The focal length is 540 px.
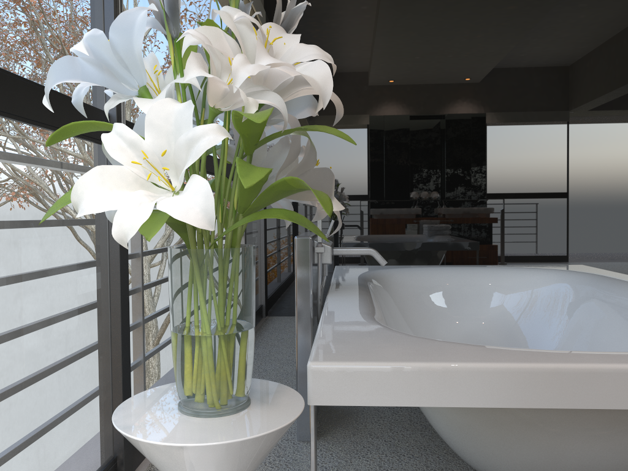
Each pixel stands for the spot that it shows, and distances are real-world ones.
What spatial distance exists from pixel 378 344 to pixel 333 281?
3.61 ft

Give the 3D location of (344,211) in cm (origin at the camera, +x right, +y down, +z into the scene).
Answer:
(23, -14, 416)

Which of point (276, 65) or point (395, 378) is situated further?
point (395, 378)

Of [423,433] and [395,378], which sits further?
[423,433]

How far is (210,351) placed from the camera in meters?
0.83

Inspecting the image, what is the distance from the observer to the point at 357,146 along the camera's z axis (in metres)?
4.13

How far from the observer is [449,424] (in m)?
1.43

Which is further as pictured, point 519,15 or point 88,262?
point 519,15

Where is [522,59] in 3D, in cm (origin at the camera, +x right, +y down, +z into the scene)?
(154, -126, 403)

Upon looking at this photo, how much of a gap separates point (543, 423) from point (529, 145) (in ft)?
10.4

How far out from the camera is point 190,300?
83cm

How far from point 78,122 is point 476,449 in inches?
48.1

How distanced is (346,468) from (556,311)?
4.52 ft

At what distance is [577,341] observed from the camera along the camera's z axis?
2323 mm

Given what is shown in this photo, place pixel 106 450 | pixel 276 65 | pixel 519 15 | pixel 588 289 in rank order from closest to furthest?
pixel 276 65
pixel 588 289
pixel 106 450
pixel 519 15

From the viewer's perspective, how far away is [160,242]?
10.0m

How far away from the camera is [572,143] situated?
13.2 feet

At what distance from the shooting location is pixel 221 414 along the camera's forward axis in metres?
0.84

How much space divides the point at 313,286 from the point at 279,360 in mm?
1138

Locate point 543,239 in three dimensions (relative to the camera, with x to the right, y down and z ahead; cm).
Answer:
(172, 7, 406)

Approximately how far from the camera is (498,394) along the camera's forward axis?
1.03 meters

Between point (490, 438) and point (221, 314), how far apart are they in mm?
861

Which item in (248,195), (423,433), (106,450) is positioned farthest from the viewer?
(106,450)
